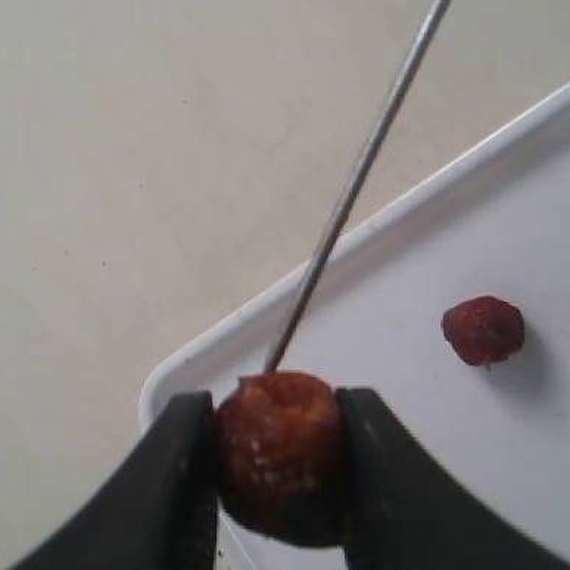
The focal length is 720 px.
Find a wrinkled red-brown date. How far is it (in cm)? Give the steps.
Position in the image: (280, 424)
Edges: (277, 373), (283, 539)
Span in the image = sqrt((283 - 277)^2 + (539 - 373)^2) = 166 px
Real span: about 2.4 cm
Depth = focal length * real span / span in the image = 720 * 2.4 / 166 = 10.4 cm
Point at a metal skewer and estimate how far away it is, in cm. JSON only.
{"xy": [339, 217], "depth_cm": 29.3}
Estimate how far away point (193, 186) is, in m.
0.320
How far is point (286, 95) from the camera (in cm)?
30.0
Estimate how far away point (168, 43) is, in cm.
31.6
